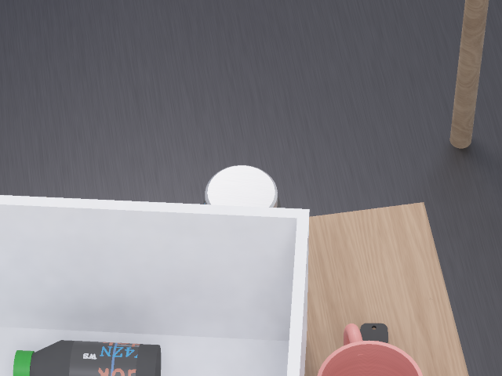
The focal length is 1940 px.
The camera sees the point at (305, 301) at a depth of 1.46 meters.
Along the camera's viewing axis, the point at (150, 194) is 2.49 meters out.
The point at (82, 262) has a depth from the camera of 1.51 meters.
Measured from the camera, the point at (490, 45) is 2.64 meters away.
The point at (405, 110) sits 2.57 meters from the camera.
